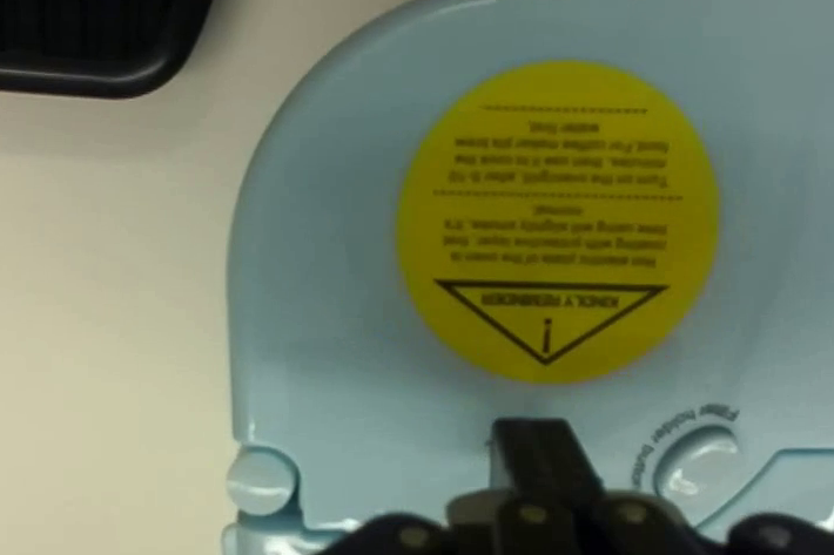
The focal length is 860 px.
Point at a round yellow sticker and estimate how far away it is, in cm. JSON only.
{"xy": [559, 196], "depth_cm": 17.3}
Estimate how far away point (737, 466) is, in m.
0.18
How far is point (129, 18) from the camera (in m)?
0.34
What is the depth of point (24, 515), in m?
0.41
